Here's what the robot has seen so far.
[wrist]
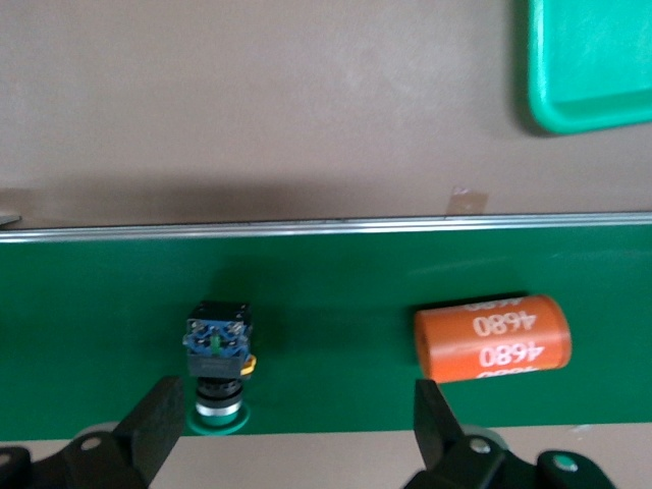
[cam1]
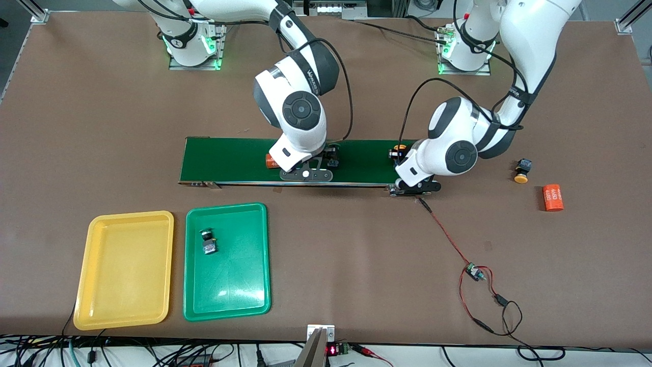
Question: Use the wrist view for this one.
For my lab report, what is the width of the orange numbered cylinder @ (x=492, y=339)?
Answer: Something like 0.045m.

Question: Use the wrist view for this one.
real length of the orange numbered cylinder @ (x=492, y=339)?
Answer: About 0.093m, I think.

